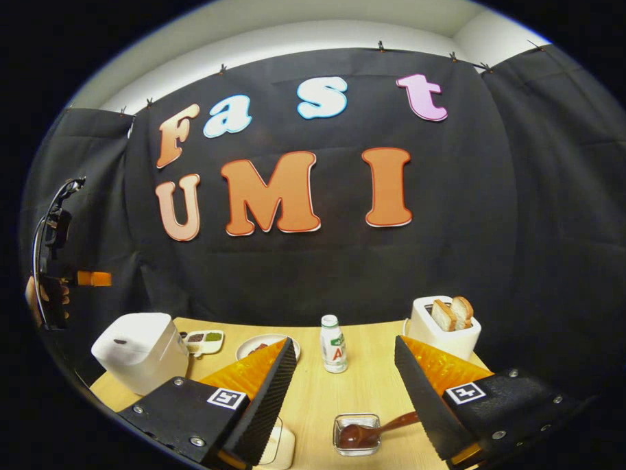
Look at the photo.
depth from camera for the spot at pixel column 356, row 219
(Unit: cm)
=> 73.4 centimetres
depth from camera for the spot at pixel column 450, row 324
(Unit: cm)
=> 34.9 centimetres
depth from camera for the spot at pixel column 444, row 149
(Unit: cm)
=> 64.2 centimetres
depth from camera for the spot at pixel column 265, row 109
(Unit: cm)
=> 71.5 centimetres
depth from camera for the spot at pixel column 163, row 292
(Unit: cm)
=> 90.8 centimetres
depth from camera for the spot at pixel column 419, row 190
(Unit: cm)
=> 68.2 centimetres
